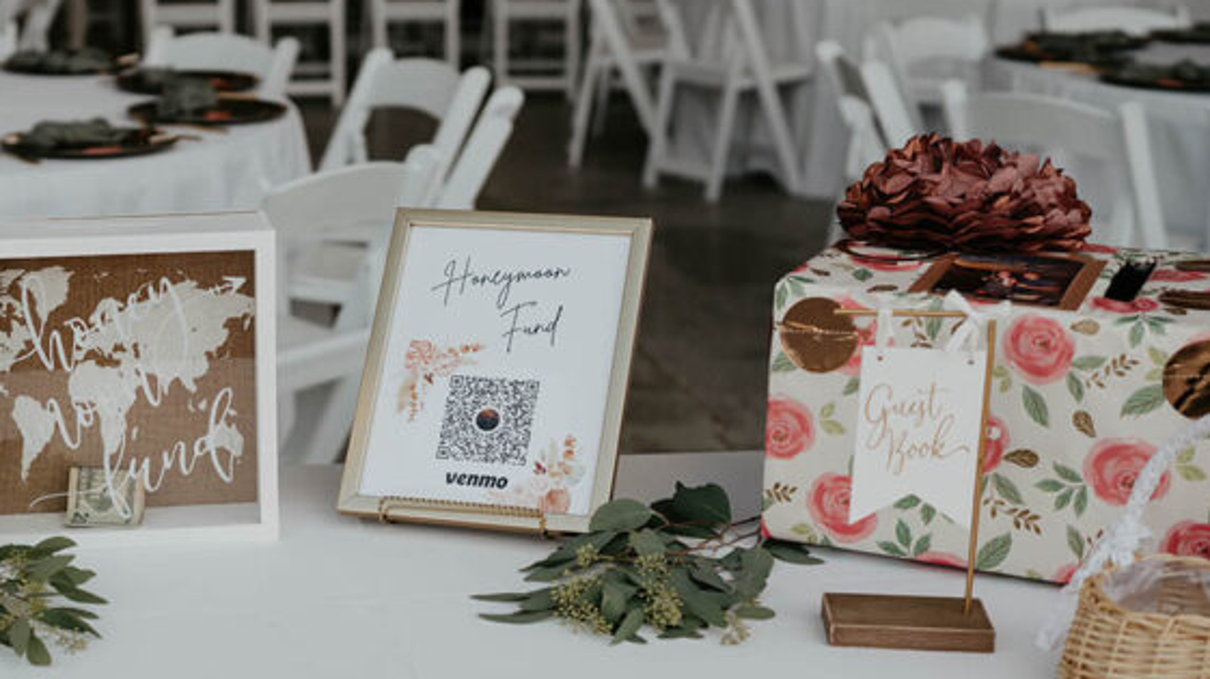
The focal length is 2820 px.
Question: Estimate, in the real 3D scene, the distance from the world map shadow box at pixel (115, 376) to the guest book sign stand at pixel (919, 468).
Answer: 0.6 meters.

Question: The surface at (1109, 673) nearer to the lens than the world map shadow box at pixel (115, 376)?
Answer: Yep.

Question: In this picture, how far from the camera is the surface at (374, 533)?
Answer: 2.2 meters.

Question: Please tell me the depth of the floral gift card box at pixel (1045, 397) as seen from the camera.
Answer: 2.0 meters.

